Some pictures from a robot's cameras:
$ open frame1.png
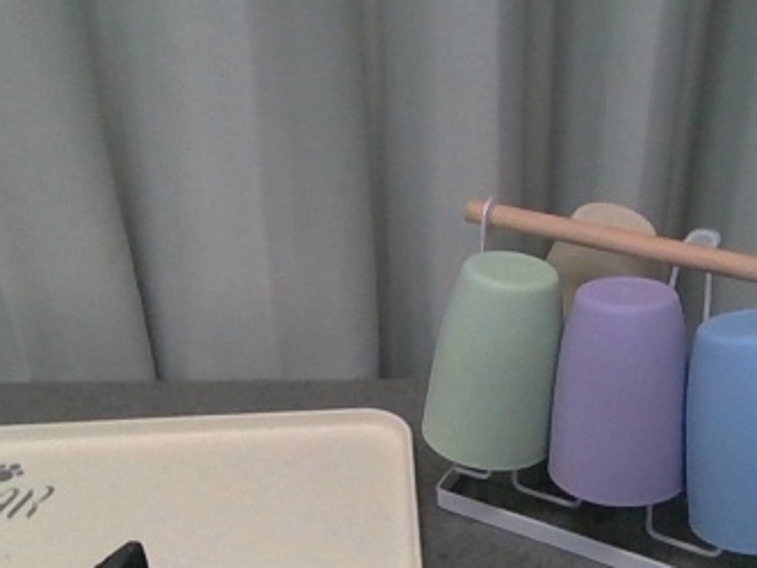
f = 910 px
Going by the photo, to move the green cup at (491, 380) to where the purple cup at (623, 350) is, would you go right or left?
right
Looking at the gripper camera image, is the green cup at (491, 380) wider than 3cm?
yes
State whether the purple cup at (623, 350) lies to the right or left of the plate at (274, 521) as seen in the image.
right
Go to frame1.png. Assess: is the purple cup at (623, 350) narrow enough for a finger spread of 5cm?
no
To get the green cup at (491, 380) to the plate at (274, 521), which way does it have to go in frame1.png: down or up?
down
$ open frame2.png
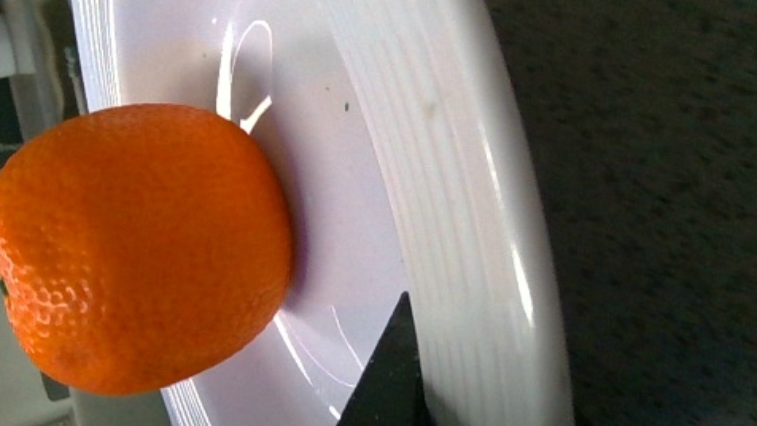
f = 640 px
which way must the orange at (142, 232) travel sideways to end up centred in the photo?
right
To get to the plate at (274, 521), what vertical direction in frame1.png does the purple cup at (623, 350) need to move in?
down
